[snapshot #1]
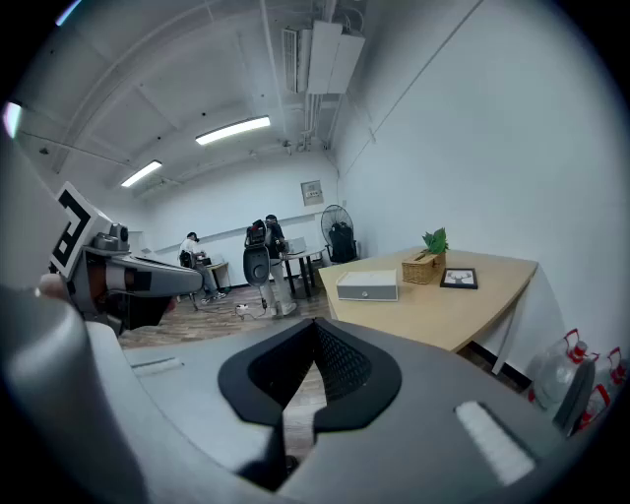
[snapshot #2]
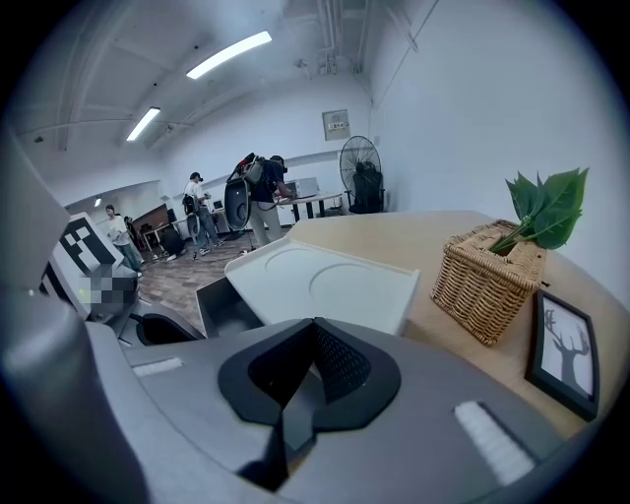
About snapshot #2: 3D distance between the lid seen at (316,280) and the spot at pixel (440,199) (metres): 1.29
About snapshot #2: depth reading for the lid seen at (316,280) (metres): 0.18
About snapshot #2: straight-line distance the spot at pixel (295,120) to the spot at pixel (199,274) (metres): 3.16
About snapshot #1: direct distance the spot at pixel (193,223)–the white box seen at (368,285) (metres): 4.28
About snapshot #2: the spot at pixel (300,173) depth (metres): 2.74
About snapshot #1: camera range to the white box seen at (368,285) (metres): 0.54
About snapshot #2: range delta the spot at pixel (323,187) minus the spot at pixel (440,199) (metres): 1.88
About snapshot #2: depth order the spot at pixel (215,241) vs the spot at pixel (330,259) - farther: spot at pixel (215,241)
